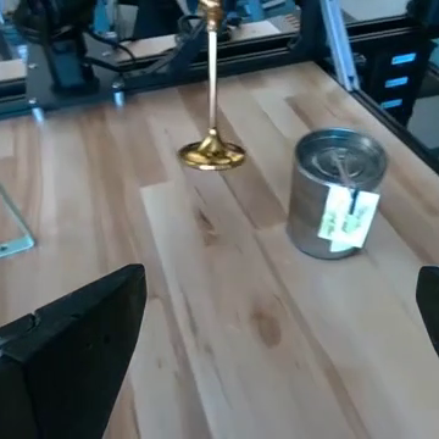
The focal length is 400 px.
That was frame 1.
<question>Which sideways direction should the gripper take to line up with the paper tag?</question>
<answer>Right.</answer>
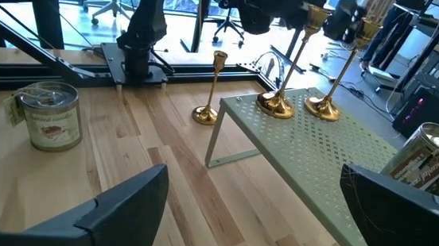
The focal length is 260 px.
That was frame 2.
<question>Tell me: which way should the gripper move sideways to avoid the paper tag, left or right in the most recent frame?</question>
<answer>Right.</answer>
